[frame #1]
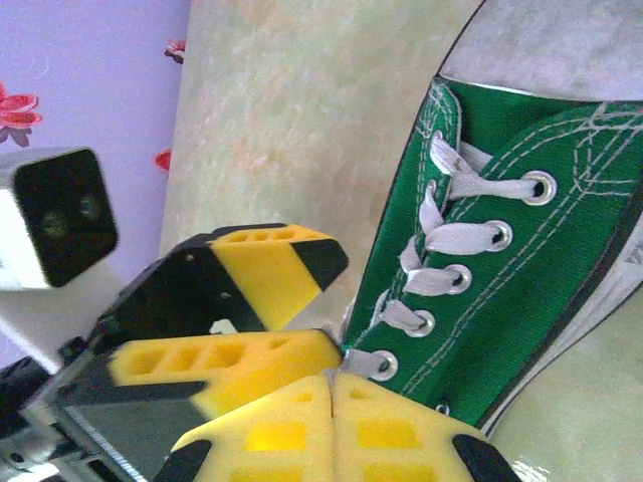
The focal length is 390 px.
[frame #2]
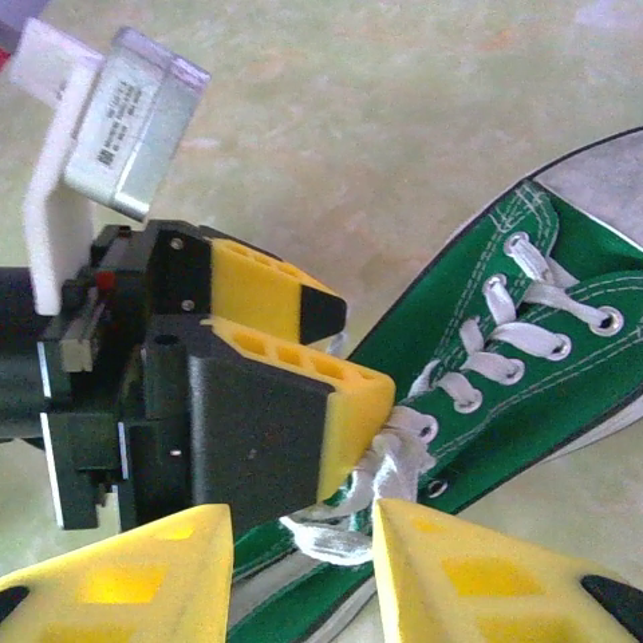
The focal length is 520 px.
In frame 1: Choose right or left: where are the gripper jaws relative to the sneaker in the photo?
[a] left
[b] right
a
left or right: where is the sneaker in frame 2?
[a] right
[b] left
a
